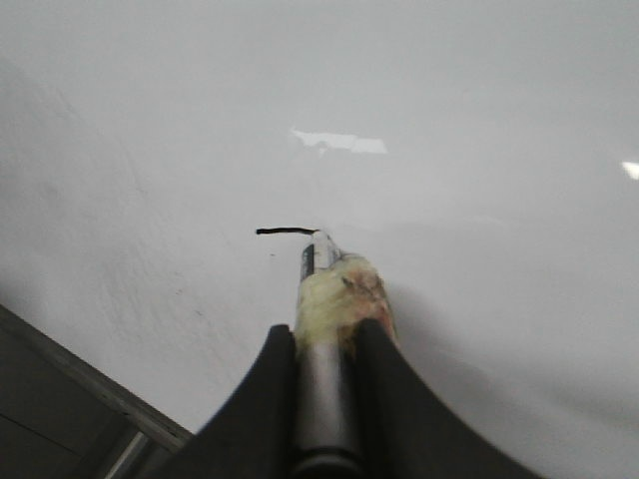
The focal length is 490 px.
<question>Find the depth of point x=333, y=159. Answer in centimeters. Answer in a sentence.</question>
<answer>Point x=333, y=159 is at a depth of 19.6 centimeters.</answer>
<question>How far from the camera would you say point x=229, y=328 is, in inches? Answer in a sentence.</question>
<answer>The camera is separated from point x=229, y=328 by 10.0 inches.</answer>
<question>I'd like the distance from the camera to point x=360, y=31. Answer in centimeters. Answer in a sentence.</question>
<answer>Point x=360, y=31 has a depth from the camera of 17.9 centimeters.</answer>
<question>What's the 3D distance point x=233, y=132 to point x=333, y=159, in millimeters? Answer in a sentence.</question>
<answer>Measured point to point, point x=233, y=132 and point x=333, y=159 are 59 millimeters apart.</answer>
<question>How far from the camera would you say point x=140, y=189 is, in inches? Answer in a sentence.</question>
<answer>Point x=140, y=189 sits 11.1 inches from the camera.</answer>
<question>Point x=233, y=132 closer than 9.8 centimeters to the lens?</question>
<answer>no</answer>
